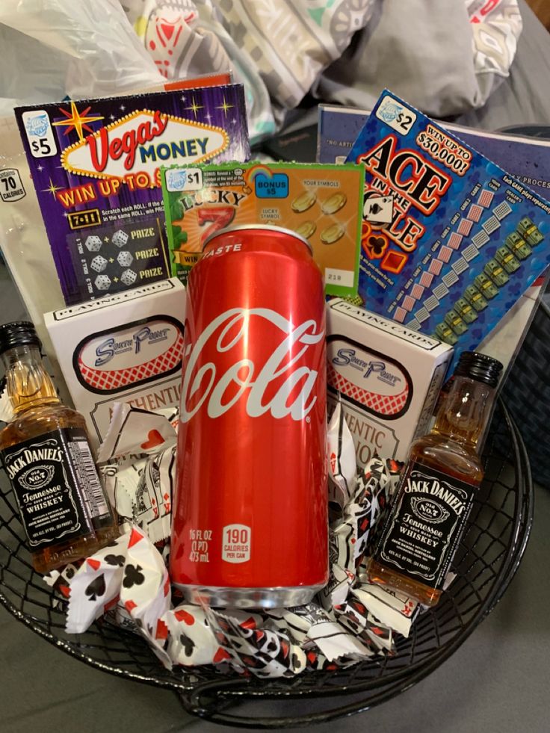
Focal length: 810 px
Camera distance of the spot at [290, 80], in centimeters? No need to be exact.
45 centimeters
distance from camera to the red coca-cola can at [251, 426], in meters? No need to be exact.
0.29 meters
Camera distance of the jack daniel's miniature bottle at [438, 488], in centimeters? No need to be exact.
31 centimeters
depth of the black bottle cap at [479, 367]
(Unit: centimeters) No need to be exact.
31 centimeters
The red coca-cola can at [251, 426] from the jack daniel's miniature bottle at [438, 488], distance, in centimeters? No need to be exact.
8 centimeters
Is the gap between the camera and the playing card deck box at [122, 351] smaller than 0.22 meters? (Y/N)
N
